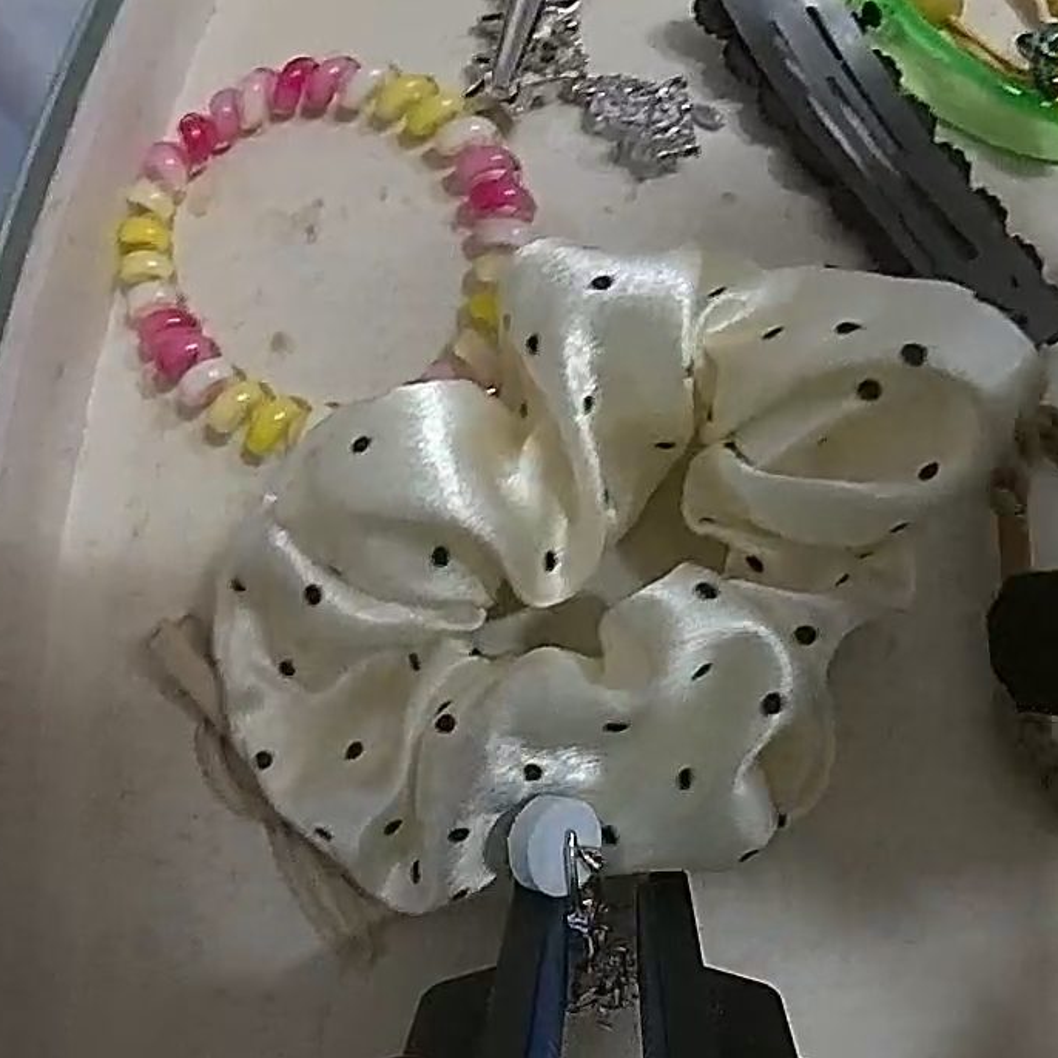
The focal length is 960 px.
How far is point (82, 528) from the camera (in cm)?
12.9
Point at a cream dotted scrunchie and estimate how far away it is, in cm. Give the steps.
Location: (599, 574)
Opposite edges: (396, 907), (743, 264)
Span in pixels = √((743 − 396)² + (907 − 264)²) = 731 px
Physical span ≈ 9.6 cm
Depth = focal length × physical span / span in pixels = 960 × 9.6 / 731 = 12.6 cm
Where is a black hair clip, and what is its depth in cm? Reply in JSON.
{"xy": [805, 59], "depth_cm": 13.3}
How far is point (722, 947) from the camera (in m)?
0.135
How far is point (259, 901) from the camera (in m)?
0.130
